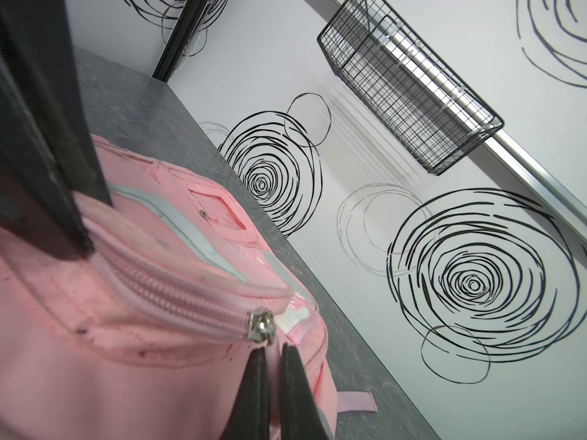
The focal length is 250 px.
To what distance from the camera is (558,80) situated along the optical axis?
43.5 centimetres

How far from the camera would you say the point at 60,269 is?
65 mm

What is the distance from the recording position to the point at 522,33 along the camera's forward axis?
44.3 cm

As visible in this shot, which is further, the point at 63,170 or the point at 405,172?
the point at 405,172

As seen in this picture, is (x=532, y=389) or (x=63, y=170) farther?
(x=532, y=389)

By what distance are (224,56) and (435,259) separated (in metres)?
0.70

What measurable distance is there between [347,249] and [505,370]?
1.197 ft

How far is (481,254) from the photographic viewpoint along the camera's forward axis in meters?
0.52

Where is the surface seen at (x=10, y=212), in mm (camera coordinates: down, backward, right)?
(-2, -55, -71)

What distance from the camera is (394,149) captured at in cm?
54.6

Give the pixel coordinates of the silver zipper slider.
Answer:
(261,328)

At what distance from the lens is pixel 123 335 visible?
7.8cm

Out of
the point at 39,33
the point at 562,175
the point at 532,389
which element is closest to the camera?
the point at 39,33

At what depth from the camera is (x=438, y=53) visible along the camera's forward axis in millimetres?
487

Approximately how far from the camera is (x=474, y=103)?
448 mm

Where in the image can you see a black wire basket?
[408,88]

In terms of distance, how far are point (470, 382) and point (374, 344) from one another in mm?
190

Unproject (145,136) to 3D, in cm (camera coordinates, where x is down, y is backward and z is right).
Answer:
(-14.9, -44.3, -28.3)

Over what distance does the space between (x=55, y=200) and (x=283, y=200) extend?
1.935ft
